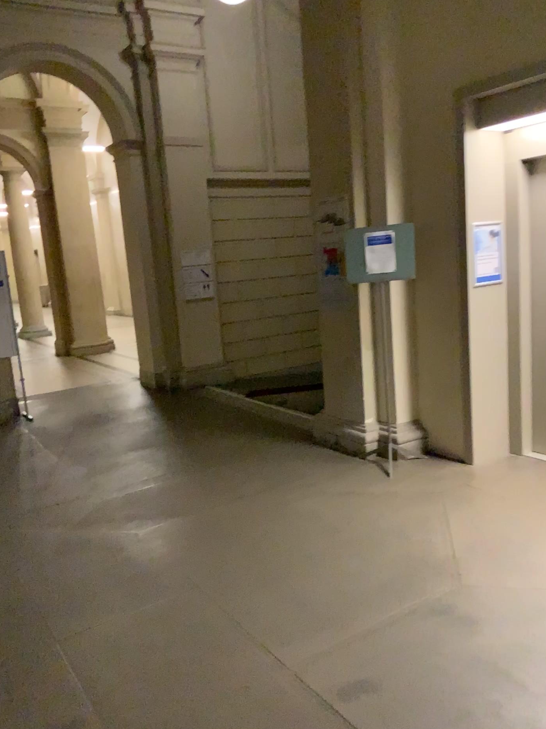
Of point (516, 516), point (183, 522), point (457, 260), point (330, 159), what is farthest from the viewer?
point (330, 159)

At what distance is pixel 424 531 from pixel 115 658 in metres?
1.84

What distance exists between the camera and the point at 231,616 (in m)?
2.95

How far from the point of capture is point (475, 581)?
307 centimetres

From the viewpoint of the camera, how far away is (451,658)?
2535mm

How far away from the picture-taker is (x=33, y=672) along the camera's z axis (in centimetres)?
265

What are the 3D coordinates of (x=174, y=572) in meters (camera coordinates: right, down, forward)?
(-0.53, 1.13, 3.40)

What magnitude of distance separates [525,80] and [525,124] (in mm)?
430

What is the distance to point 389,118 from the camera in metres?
4.69

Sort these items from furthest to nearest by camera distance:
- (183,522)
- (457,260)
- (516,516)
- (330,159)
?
(330,159) → (457,260) → (183,522) → (516,516)

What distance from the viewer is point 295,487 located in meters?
4.53

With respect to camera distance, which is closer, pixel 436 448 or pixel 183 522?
pixel 183 522

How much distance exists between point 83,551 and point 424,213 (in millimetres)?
3359

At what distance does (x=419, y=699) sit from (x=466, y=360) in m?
2.74

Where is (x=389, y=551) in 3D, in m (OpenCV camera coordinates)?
(0.64, 1.02, 3.43)

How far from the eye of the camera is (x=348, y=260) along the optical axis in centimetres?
487

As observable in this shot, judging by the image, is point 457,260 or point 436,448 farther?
point 436,448

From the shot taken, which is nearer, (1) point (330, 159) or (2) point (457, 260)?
(2) point (457, 260)

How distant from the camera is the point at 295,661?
2593 mm

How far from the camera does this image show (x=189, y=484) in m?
4.73

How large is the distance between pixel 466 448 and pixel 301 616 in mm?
2314

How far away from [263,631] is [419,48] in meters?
4.00

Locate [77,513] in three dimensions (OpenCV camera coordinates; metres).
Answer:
(-1.34, 1.02, 4.29)
